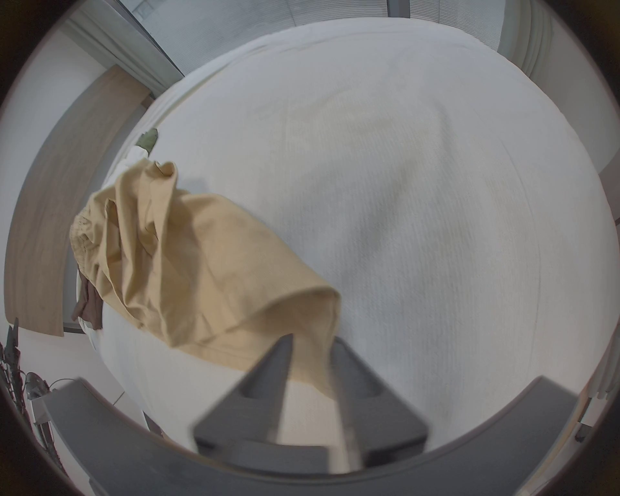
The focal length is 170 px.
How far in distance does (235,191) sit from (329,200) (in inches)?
3.72

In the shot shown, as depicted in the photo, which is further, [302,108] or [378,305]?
[302,108]

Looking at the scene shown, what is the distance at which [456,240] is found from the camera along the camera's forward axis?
88 mm

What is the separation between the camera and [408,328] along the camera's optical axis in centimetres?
8.7

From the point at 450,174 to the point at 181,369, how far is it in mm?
300

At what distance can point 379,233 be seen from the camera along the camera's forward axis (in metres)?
0.104

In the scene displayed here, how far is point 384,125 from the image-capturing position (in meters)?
0.121

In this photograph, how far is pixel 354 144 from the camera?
0.125 metres

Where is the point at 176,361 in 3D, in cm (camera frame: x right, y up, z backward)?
(-14.0, -11.9, -12.6)

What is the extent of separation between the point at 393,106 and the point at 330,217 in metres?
0.140

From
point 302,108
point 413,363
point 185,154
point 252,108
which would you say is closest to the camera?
point 413,363

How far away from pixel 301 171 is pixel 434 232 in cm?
11.1

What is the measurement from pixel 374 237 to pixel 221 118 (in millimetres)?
282

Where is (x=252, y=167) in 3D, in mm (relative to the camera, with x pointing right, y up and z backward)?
(-57, 81, -152)

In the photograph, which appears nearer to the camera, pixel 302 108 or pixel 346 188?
pixel 346 188

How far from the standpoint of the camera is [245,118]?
18.1cm

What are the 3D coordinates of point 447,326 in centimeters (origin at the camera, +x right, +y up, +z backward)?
(8.5, -4.8, -7.9)

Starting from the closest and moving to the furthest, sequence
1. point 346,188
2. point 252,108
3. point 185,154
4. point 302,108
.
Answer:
point 346,188 < point 302,108 < point 252,108 < point 185,154

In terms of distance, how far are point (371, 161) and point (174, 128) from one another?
1.435 feet

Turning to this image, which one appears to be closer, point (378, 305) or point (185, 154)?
point (378, 305)

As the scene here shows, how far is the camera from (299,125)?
0.149 m

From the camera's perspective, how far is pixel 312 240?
0.117m

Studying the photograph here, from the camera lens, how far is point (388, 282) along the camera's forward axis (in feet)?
0.316
